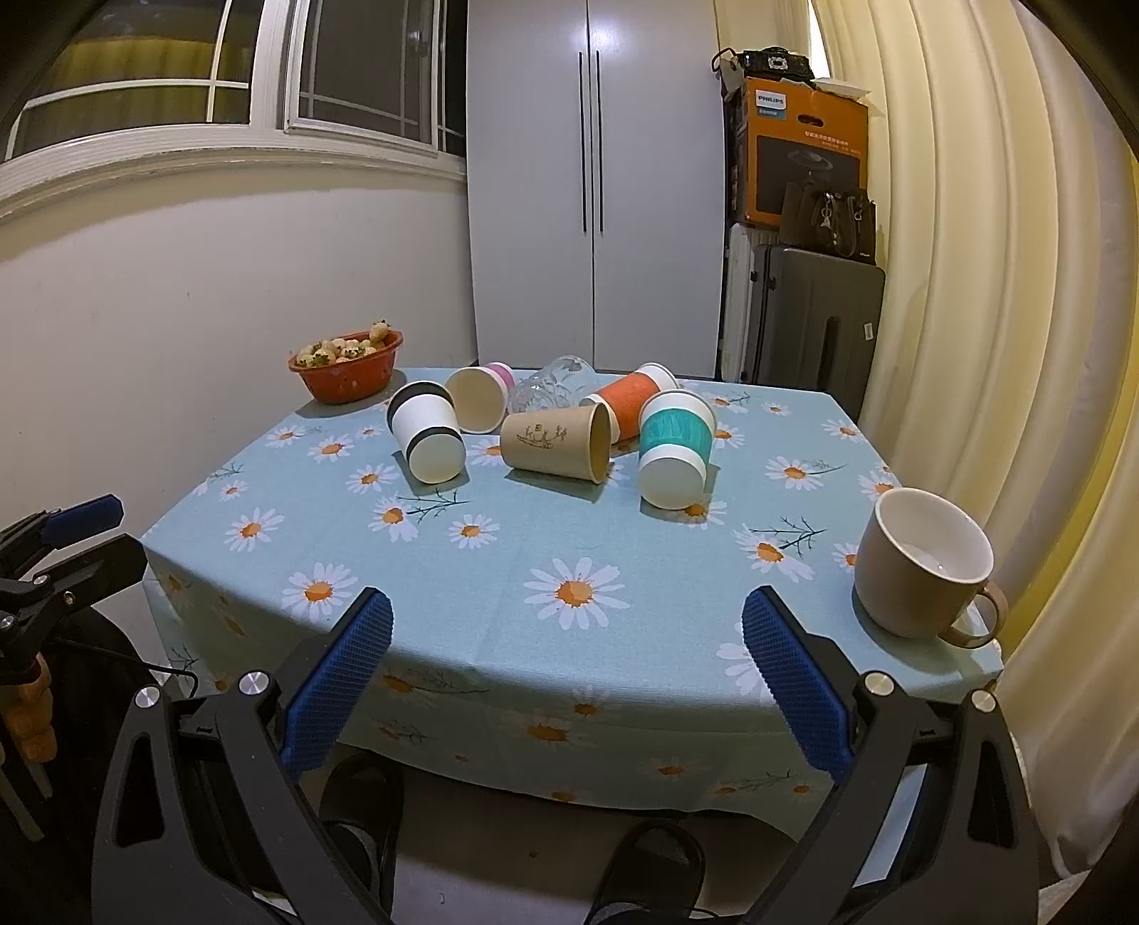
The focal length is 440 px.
Q: Camera-relative depth: does the brown cup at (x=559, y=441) move closer or farther to get to the beige mug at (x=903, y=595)?
A: Closer.
Q: Is a finger opening of 0.033 m wide enough for the brown cup?
A: No.
Q: In the wrist camera image, does the brown cup need to be moved right or left to be at the beige mug?
A: Right.
Q: If someone slid the beige mug over to the brown cup, would it travel up or down in the frame?
A: Up.
